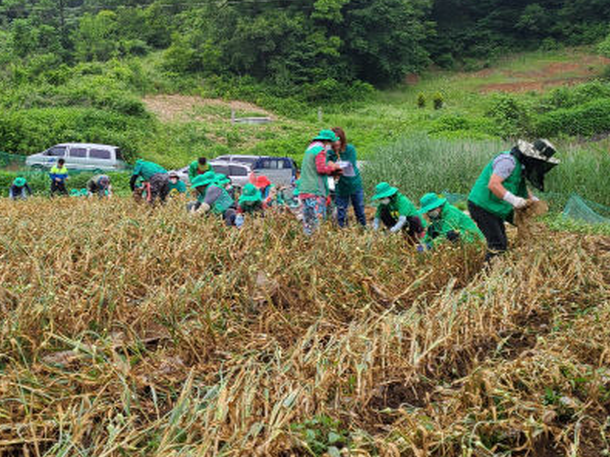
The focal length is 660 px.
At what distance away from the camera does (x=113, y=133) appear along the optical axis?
24.4 m

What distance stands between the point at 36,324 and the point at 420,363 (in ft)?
6.62

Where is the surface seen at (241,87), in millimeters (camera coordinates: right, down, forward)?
(-3760, -8329, 38602)

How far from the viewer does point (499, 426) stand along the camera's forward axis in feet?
8.51

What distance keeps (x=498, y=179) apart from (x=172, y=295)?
259 centimetres

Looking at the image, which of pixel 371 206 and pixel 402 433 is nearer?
pixel 402 433

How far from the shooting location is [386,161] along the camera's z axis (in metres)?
14.1

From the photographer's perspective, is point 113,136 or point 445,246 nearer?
point 445,246

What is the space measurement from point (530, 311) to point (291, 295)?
144cm

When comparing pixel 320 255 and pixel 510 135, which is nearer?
pixel 320 255

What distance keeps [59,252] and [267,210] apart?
2.07 meters

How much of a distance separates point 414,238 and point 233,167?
1209cm

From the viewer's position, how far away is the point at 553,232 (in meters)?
7.21

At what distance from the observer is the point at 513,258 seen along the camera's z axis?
16.8 feet

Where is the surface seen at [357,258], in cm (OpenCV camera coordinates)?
(37, 21, 481)

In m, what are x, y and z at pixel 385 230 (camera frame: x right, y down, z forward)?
(0.70, 0.02, 6.01)

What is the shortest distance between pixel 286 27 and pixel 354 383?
3885cm

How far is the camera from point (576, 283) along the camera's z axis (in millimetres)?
4706

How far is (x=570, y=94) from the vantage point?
105ft

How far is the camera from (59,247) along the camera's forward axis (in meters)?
5.17

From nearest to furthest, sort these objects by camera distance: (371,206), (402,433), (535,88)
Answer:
(402,433)
(371,206)
(535,88)

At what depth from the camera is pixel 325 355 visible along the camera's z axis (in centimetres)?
301

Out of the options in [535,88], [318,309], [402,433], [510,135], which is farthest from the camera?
[535,88]
